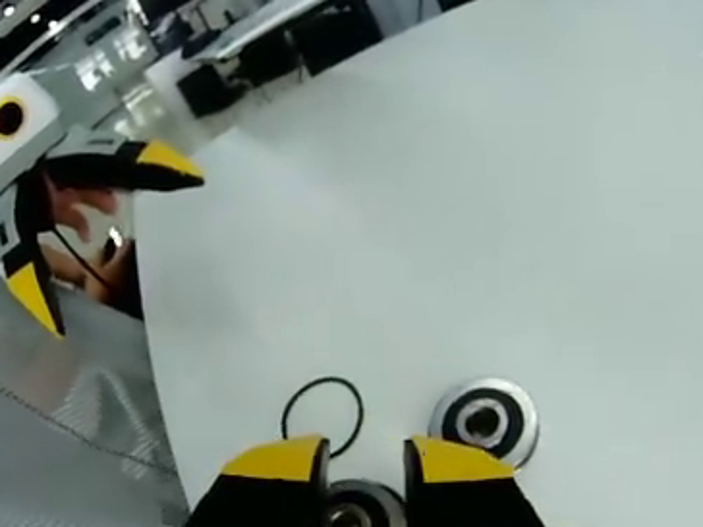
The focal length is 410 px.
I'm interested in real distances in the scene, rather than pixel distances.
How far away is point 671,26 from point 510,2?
305mm

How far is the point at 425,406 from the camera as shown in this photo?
17.4cm

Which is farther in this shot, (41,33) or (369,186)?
(41,33)

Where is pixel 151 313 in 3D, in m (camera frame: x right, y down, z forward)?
(-0.162, 0.043, 0.303)

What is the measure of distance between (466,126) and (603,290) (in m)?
0.197

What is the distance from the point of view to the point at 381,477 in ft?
0.517

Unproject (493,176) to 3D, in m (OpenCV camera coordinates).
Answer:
(0.097, -0.059, 0.264)

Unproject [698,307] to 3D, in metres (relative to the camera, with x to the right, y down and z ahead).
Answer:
(0.165, 0.025, 0.143)

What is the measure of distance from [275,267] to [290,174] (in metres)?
0.123

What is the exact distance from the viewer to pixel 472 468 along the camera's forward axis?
0.084 m

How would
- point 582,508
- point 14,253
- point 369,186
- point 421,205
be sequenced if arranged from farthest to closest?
point 369,186, point 421,205, point 14,253, point 582,508

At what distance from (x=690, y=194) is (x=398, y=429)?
219 millimetres

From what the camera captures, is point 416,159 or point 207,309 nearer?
point 207,309

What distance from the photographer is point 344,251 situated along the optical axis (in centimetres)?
26.7

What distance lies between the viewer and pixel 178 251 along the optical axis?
0.353m

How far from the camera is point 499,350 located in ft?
0.586

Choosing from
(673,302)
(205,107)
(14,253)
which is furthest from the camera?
(205,107)

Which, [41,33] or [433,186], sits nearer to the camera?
[433,186]

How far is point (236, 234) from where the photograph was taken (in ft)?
1.094

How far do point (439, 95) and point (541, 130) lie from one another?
0.435 ft

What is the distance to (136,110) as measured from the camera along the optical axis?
4.009 m

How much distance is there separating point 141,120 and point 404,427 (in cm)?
466.4

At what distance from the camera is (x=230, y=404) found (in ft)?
0.702
